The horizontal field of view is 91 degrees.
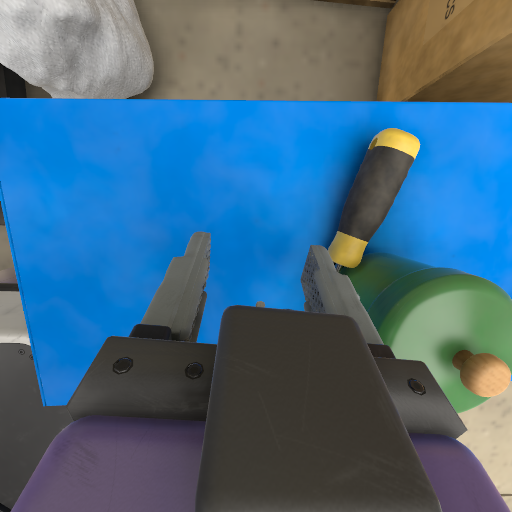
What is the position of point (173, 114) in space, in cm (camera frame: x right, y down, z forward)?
(-6.2, -10.6, 18.7)

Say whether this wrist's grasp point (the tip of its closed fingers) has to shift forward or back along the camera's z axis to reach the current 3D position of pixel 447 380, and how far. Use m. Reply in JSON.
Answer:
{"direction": "back", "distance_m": 0.021}

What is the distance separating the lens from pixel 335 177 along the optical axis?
7.97 inches

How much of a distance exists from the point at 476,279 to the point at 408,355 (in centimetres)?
5.5

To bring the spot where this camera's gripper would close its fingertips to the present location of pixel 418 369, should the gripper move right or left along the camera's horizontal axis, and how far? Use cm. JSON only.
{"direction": "right", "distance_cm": 4.7}

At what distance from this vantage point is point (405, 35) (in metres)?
0.446

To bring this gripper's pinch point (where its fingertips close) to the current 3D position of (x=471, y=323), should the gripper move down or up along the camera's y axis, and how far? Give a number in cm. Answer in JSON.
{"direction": "down", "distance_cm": 3.5}

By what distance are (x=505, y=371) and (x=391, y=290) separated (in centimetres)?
5.9

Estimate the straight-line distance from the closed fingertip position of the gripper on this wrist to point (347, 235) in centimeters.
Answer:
7.6

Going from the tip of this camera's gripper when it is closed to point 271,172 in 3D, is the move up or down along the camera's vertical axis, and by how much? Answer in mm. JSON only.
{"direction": "up", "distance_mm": 68}

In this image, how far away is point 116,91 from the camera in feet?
1.475

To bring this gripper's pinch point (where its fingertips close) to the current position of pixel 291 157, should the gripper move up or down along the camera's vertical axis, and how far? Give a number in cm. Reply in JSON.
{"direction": "up", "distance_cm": 7.9}

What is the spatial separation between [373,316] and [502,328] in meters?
0.066

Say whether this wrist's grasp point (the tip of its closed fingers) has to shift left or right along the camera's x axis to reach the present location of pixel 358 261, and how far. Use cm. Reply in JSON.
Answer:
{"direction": "right", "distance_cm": 7.7}

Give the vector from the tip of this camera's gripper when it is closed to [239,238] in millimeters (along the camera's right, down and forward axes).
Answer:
(-15, -16, 49)

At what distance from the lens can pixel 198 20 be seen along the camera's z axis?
1.615 feet

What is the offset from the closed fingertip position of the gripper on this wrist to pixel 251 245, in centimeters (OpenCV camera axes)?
(-0.5, -1.0, 5.1)

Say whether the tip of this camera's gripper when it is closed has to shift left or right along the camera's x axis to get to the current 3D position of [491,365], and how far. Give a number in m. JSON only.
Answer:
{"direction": "right", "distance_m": 0.109}

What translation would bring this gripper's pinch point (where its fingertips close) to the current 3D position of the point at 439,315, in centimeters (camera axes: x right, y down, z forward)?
(9.6, 3.1, -2.7)

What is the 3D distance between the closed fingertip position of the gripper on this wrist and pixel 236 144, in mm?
96
